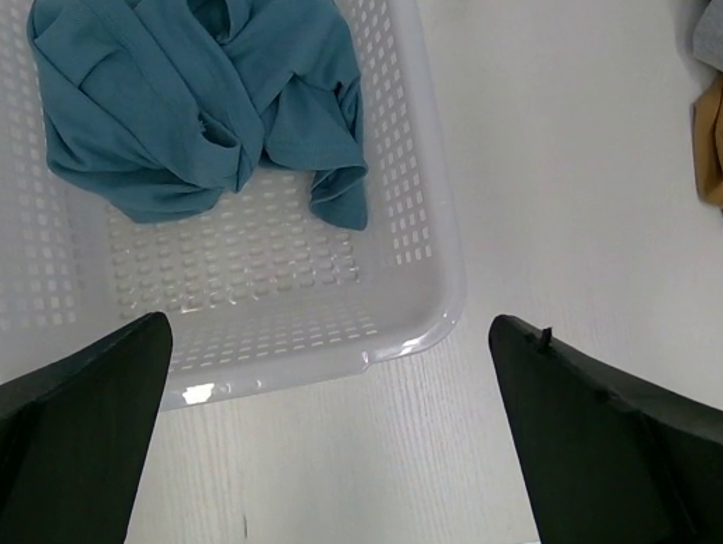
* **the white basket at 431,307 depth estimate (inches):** 11.9
